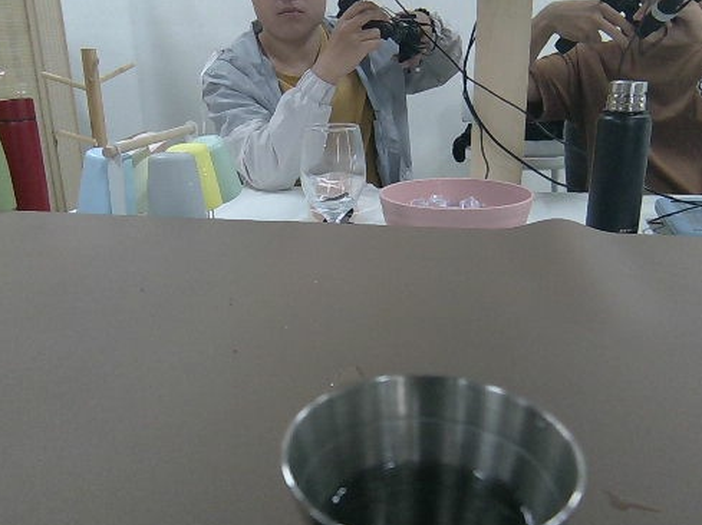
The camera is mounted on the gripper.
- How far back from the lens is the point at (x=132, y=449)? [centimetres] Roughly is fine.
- 31 centimetres
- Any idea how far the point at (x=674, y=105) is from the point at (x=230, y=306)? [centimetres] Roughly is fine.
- 134 centimetres
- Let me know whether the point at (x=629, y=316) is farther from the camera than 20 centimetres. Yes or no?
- Yes
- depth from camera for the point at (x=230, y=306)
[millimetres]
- 480 millimetres
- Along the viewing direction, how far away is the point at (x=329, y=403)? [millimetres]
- 120 millimetres
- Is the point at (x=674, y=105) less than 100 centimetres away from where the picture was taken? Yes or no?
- No
